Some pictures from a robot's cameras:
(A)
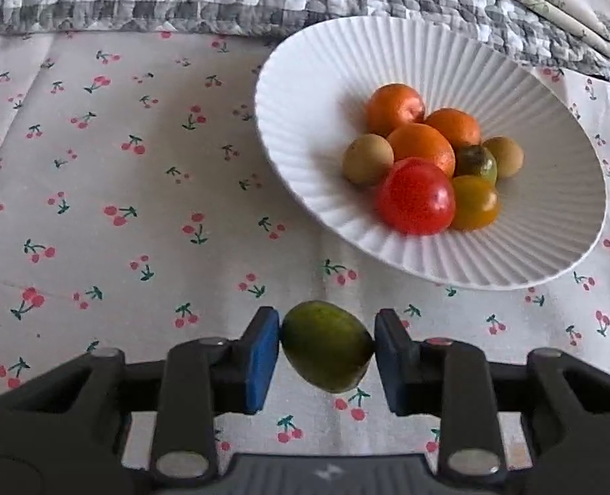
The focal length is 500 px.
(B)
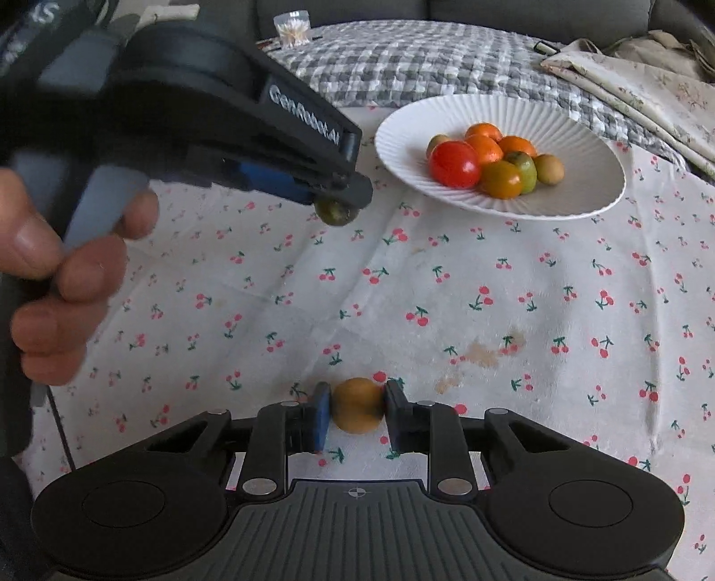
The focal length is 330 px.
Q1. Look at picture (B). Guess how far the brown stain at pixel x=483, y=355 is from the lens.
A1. Approx. 17.2 centimeters.

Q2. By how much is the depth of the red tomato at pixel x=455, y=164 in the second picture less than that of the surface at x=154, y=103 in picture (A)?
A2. 7.7 centimeters.

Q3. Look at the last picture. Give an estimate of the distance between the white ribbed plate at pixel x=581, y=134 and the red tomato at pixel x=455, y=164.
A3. Approx. 16.0 centimeters.

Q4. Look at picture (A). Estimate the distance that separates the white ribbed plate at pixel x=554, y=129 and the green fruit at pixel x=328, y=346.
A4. Approx. 24.2 centimeters.

